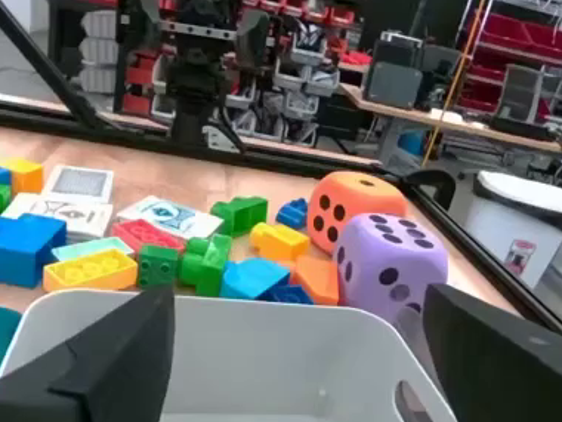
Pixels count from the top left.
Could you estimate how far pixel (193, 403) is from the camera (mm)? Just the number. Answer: 278
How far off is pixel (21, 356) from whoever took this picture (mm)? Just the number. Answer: 200
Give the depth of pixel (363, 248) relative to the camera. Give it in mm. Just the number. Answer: 400
